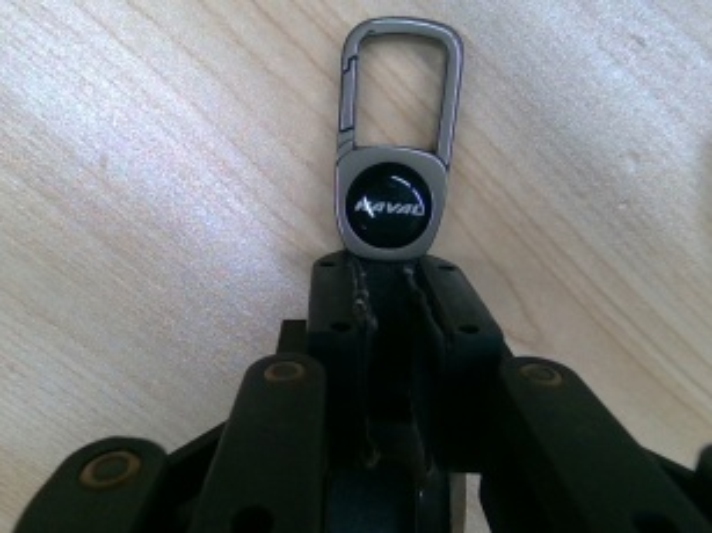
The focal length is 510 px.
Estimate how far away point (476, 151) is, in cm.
9.8
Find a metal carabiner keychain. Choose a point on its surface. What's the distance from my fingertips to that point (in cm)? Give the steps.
Where the fingertips would meet: pixel (379, 307), depth ~ 11.2 cm
Metal carabiner keychain: pixel (390, 179), depth ~ 7.8 cm
Ahead = object depth - fingertip depth = 7.8 - 11.2 = -3.4 cm
Right of the fingertips ~ -0.1 cm
Down from the fingertips ~ -2.2 cm
Total distance = sqrt(ahead**2 + right**2 + down**2) = sqrt((-3.4)**2 + (-0.1)**2 + (-2.2)**2) = 4.1 cm
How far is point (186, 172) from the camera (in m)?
0.101
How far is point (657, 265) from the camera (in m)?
0.104
